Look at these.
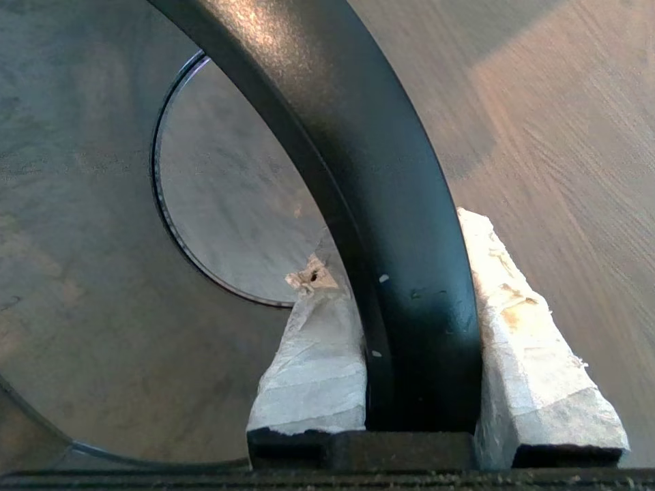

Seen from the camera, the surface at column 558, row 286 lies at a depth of 52.4cm.
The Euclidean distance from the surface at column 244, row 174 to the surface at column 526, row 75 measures 32.8cm.
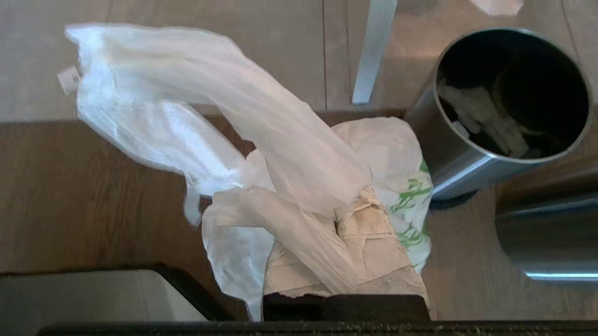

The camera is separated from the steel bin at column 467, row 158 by 40.5cm.
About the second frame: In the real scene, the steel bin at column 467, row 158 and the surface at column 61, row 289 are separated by 57.0cm, point to point.
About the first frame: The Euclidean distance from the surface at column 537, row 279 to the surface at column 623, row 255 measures 12.3cm.
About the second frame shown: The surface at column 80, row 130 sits 75.6cm from the camera.
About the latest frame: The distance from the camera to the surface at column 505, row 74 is 48.7cm.
